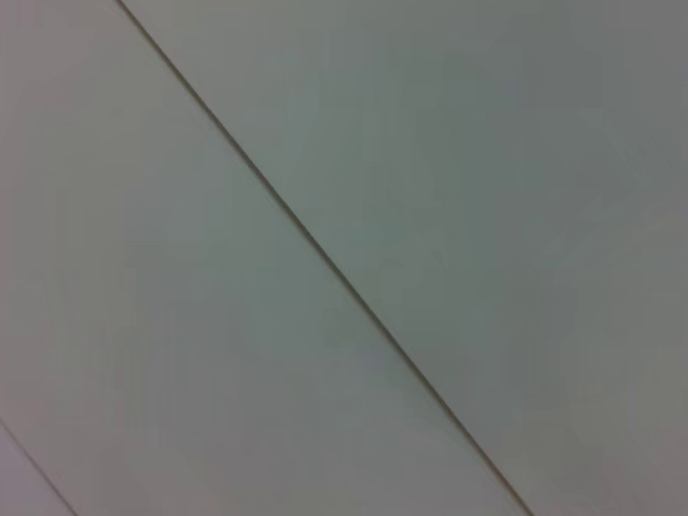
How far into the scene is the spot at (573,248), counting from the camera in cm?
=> 41.3cm
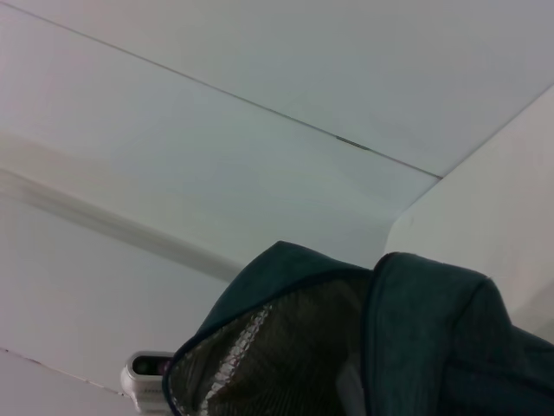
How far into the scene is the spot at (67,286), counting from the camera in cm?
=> 123.8cm
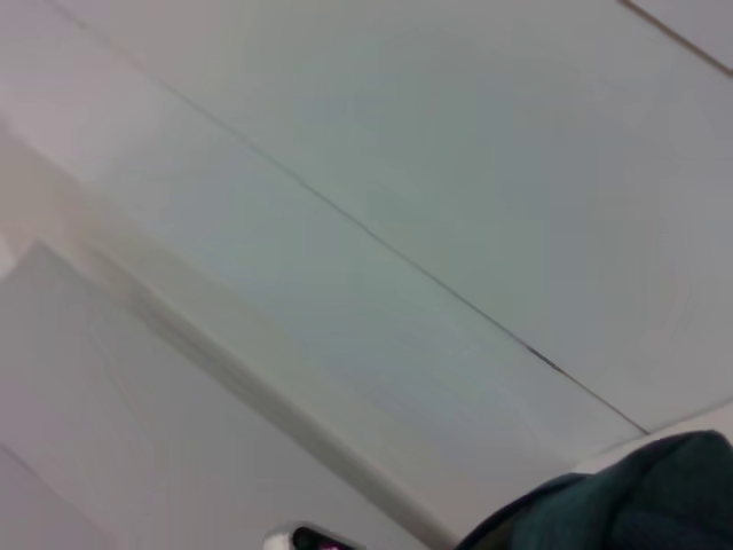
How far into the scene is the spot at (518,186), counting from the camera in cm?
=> 56.5cm
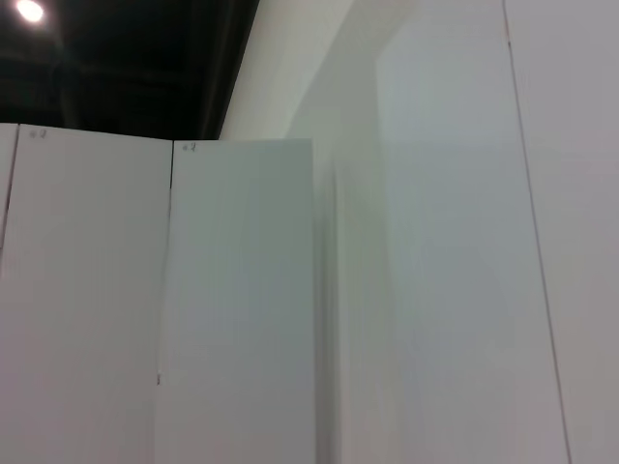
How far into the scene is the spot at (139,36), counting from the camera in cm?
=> 374.9cm
